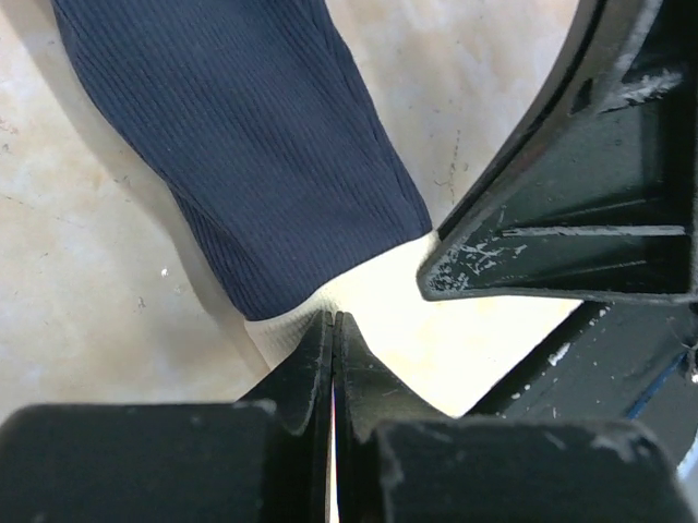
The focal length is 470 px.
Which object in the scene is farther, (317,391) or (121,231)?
(121,231)

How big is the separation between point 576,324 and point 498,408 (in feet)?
0.220

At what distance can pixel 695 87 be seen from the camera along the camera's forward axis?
0.347ft

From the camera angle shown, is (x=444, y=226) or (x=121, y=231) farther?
(x=444, y=226)

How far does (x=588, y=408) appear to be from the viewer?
245 mm

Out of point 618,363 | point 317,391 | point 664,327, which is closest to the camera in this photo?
point 317,391

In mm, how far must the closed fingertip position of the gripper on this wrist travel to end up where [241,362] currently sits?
33

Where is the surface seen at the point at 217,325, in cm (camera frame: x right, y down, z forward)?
(-4.2, 2.0, 14.9)

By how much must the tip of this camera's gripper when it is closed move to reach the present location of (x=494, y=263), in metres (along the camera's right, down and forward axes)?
(0.053, -0.019, 0.006)

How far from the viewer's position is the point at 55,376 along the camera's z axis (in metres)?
0.125

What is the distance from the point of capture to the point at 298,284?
0.139 metres

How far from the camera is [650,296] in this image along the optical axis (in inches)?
5.53

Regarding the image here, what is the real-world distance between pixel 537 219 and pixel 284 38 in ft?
0.313

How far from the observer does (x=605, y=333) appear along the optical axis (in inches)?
10.01

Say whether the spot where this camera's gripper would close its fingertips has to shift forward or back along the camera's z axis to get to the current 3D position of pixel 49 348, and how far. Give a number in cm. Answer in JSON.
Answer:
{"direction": "back", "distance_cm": 2.5}

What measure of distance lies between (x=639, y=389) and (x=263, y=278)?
238mm

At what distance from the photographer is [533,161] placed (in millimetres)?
129

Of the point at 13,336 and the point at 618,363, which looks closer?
the point at 13,336

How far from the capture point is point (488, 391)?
0.212 meters

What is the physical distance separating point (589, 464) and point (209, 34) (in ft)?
0.458

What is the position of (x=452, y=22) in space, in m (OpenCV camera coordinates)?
(0.044, -0.103, 0.202)

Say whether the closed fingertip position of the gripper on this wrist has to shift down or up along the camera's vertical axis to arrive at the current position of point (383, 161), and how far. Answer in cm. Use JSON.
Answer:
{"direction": "up", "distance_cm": 5.2}

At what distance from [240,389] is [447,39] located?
0.164m

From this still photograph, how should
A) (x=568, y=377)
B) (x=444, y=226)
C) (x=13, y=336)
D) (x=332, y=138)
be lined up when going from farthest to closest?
(x=568, y=377) > (x=444, y=226) > (x=332, y=138) > (x=13, y=336)

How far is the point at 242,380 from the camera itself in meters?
0.153

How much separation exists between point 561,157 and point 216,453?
126 mm

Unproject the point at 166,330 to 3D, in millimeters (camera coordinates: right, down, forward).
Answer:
(-55, 21, 140)
